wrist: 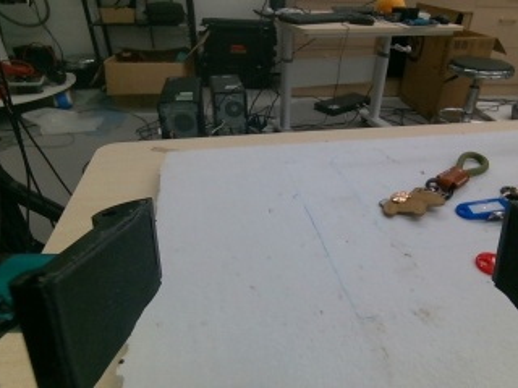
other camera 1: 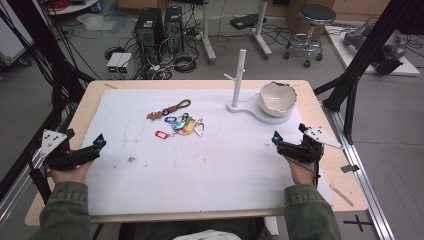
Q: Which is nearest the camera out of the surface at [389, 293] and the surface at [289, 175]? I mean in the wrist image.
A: The surface at [389, 293] is nearer.
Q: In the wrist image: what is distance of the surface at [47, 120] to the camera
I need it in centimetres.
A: Somewhere near 219.0 cm.
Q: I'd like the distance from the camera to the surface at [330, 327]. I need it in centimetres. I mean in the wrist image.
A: Roughly 20.7 cm.
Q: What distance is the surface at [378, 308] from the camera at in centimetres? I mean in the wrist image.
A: I'd estimate 21.8 cm.
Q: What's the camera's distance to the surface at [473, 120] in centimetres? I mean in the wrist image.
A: I'd estimate 192.6 cm.
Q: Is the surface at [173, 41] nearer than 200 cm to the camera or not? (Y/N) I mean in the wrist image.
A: N.
